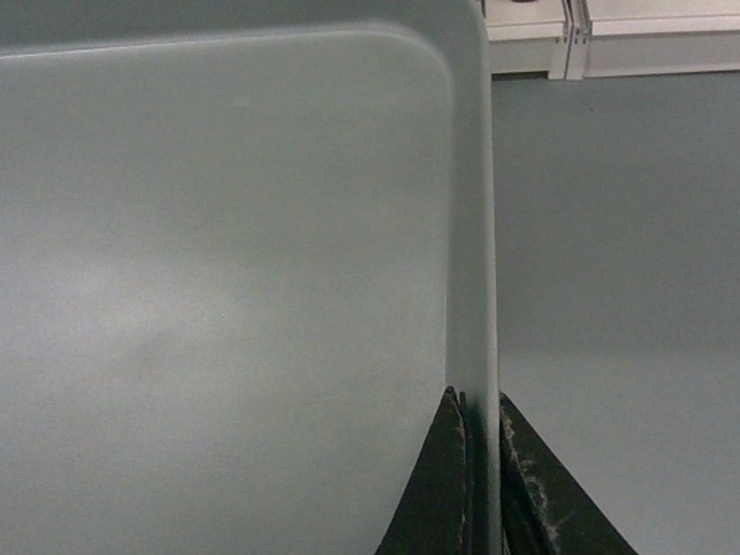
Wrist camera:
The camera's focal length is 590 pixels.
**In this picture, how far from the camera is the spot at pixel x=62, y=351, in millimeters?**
120mm

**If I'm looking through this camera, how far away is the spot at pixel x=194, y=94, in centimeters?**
14.4cm

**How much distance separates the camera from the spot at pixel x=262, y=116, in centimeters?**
13.7cm

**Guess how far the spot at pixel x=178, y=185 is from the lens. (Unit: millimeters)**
132mm

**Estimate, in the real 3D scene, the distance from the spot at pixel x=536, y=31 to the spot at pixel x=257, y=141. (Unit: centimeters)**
130.3cm

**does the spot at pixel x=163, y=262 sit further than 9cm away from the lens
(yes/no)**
Yes

